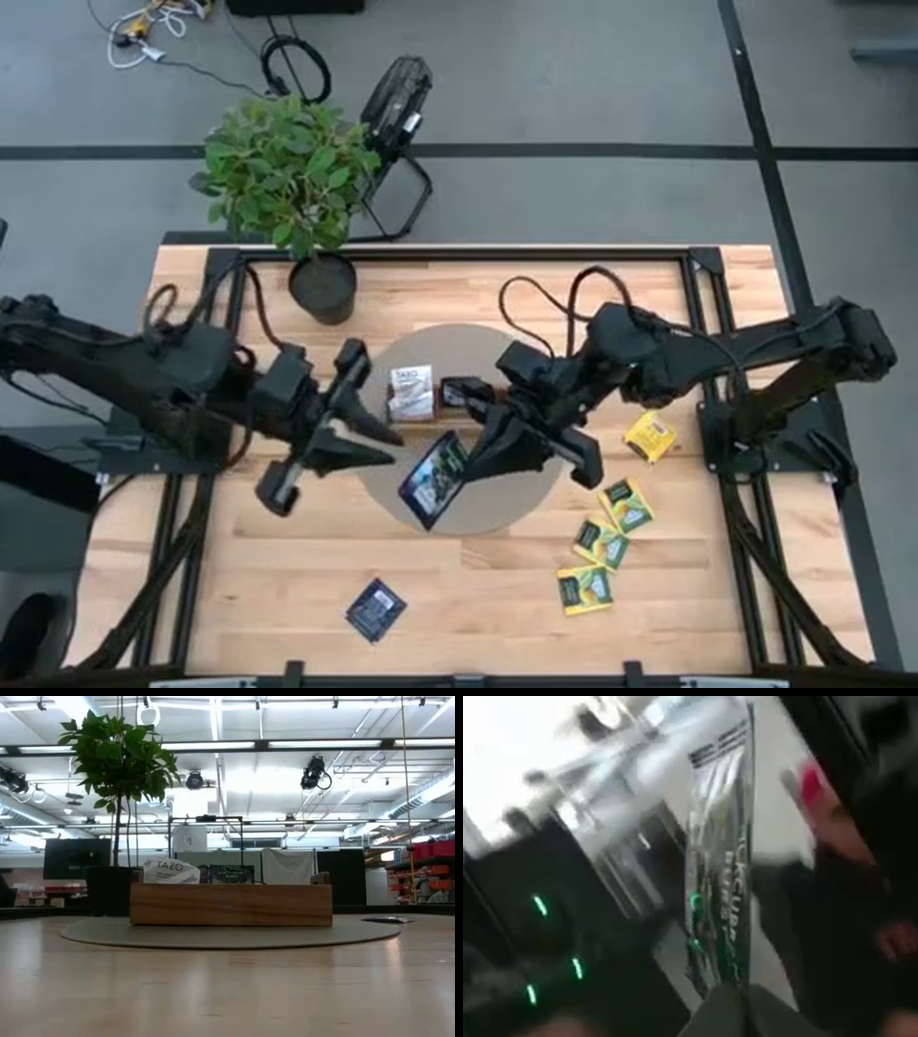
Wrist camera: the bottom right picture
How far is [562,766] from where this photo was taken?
3866mm

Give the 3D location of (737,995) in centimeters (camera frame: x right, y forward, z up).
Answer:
(0.8, 9.7, -2.3)

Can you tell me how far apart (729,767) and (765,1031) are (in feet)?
0.205

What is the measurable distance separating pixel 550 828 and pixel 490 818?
1362mm

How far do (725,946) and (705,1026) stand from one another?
0.108 feet

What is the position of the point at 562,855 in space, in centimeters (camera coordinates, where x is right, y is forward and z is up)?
(-56.9, 244.0, 4.5)

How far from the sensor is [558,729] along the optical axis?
3.828m

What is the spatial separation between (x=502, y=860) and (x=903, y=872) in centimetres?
205.4

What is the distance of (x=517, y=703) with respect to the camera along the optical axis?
11.968ft

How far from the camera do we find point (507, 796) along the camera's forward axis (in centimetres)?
373.4

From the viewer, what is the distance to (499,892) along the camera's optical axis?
2236 mm

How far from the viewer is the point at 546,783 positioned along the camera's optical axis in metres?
3.838

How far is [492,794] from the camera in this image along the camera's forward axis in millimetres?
3690

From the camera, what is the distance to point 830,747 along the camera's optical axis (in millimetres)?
494

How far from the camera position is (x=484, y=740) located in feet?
11.991

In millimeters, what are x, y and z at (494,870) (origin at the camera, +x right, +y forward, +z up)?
(-816, 2280, -21)

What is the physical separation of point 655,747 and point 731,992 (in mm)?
3964

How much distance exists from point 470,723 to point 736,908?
12.685 ft
